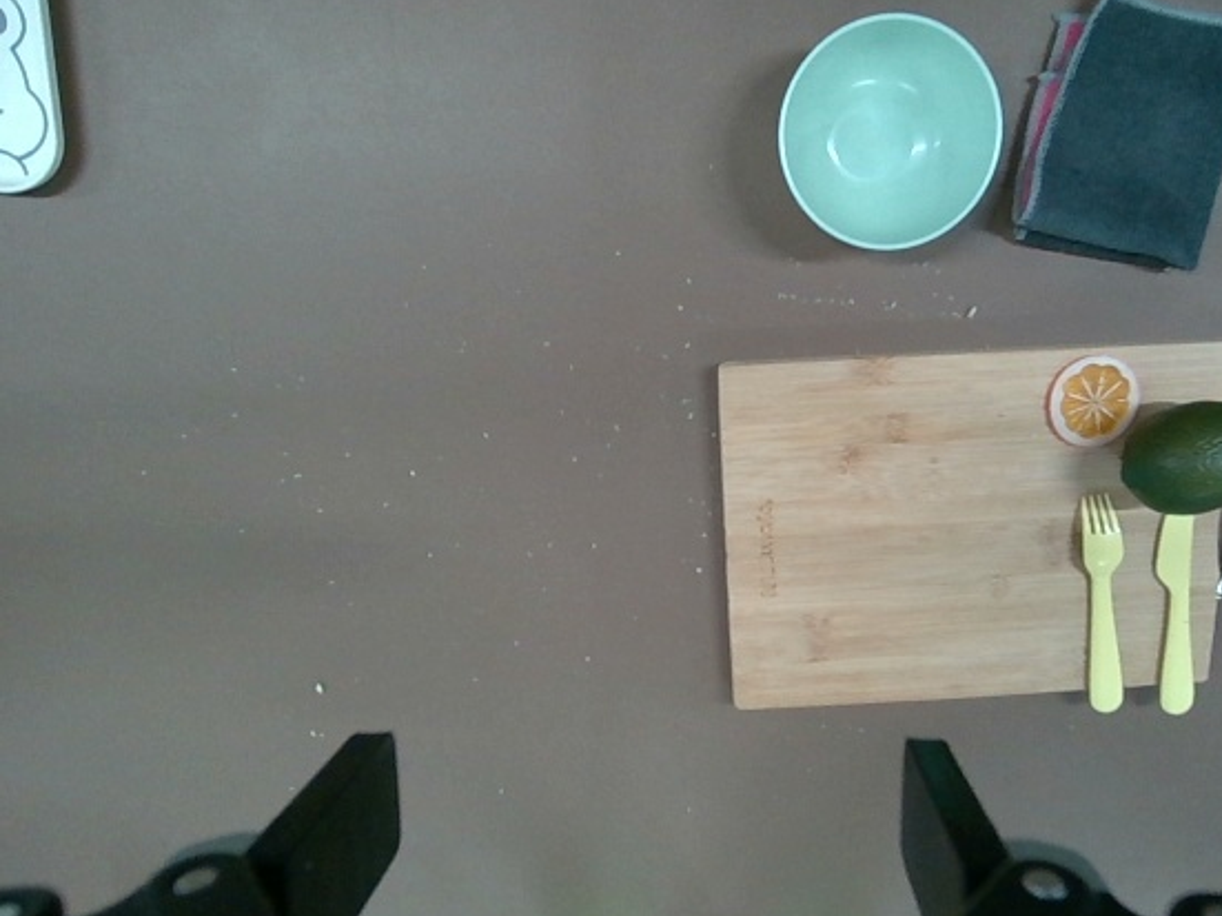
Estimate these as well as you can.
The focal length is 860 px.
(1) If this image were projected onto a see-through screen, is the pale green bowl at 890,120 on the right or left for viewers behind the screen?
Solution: left
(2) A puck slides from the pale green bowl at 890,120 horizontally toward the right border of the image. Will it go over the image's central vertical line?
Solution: no
